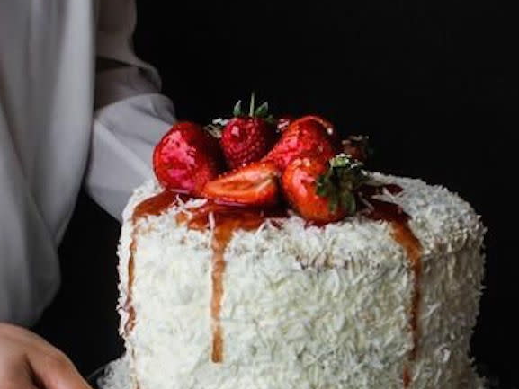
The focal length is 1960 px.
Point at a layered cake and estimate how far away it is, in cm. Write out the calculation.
Position in the image: (295, 308)
Edge pixels: (120, 292), (473, 324)
Size in the image = √((473 − 120)² + (324 − 292)²) = 354 px
Real size ≈ 21.1 cm
Distance = focal length × real size ÷ size in the image = 1960 × 21.1 ÷ 354 = 116.8 cm
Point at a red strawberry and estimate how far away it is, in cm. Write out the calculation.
Position in the image: (322, 187)
Edge pixels: (282, 185), (358, 190)
Size in the image = √((358 − 282)² + (190 − 185)²) = 76 px
Real size ≈ 4.4 cm
Distance = focal length × real size ÷ size in the image = 1960 × 4.4 ÷ 76 = 113.5 cm
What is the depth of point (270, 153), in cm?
118.2
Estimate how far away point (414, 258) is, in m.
1.157
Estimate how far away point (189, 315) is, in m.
1.158
